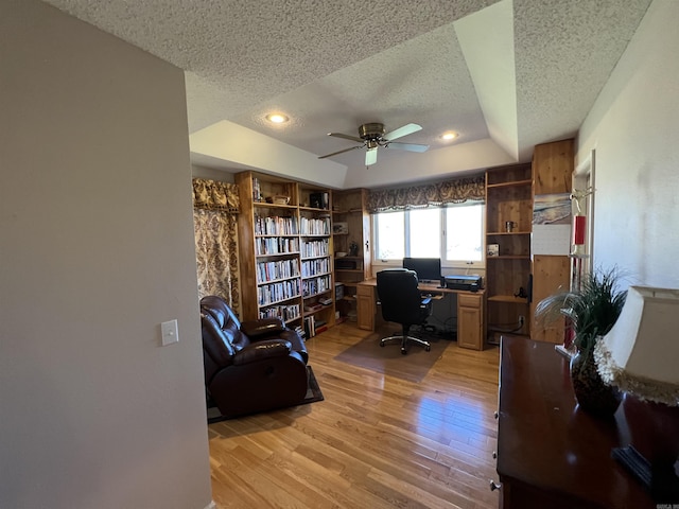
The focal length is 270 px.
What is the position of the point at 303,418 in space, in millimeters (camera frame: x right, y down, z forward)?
(-288, 1330, 2227)

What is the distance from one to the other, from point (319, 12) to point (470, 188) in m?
3.30

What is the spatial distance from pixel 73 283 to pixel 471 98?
274cm

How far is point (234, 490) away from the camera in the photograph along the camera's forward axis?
159 centimetres

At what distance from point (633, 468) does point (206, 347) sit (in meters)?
2.31

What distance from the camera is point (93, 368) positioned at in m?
1.06

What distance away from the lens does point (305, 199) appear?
4.41m

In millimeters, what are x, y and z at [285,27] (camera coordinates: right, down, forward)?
(-209, -886, 1068)

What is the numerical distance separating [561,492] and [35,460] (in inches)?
63.5

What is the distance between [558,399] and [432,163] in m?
3.09

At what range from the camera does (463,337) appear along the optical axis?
351cm

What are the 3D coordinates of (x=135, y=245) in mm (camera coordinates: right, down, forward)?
(-866, -38, 1164)

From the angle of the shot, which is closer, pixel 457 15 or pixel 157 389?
pixel 457 15

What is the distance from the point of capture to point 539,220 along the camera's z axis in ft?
8.77

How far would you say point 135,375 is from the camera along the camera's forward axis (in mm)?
1170

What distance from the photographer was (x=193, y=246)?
1370 mm

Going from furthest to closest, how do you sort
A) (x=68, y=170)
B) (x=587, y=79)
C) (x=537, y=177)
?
(x=537, y=177) > (x=587, y=79) > (x=68, y=170)

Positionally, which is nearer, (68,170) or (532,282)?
(68,170)

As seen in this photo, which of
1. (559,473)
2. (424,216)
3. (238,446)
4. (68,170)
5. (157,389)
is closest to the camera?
(559,473)

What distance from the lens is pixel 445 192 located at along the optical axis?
392 centimetres

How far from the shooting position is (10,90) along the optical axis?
88 centimetres

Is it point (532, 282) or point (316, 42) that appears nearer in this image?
point (316, 42)

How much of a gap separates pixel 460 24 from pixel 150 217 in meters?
1.75
